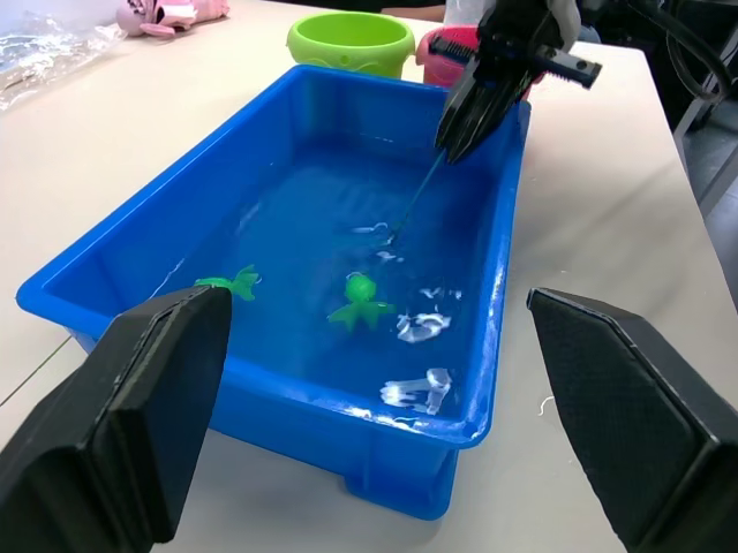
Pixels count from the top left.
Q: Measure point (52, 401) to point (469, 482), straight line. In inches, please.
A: Straight line: 7.9 inches.
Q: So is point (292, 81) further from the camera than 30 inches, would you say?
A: nope
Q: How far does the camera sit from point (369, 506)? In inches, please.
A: That's 8.2 inches.
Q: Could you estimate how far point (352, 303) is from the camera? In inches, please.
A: Depth: 10.9 inches.
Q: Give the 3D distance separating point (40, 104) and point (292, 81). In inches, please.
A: Roughly 13.6 inches in a straight line.
